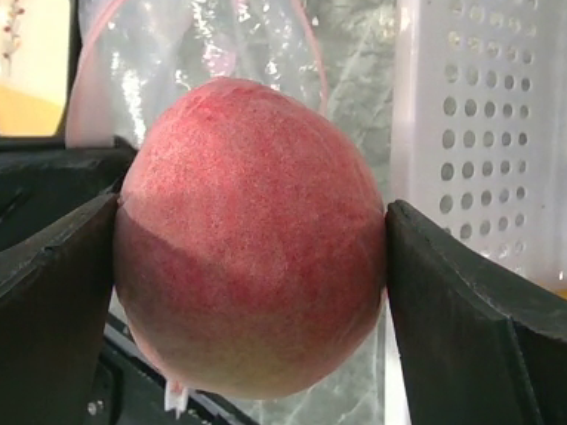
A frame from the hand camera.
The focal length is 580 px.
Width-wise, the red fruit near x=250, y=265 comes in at 6 cm.
